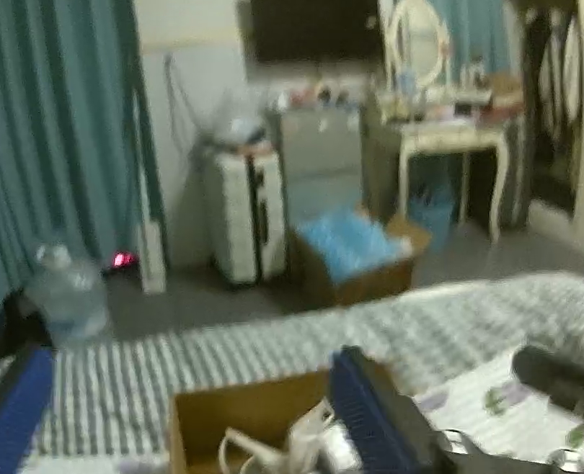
Q: Which lies at a shorter distance from the camera: point x=43, y=320 or point x=364, y=330?
A: point x=364, y=330
Q: Which lies at a shorter distance from the camera: point x=389, y=191 or point x=355, y=429?
A: point x=355, y=429
Q: Which lies at a shorter distance from the camera: point x=442, y=60 or point x=144, y=320?
A: point x=144, y=320
Q: Less than 5 m from the camera: is that where point x=397, y=149 is?
A: yep
Q: Point x=144, y=320 from point x=442, y=60, distance?
A: about 2.13 m
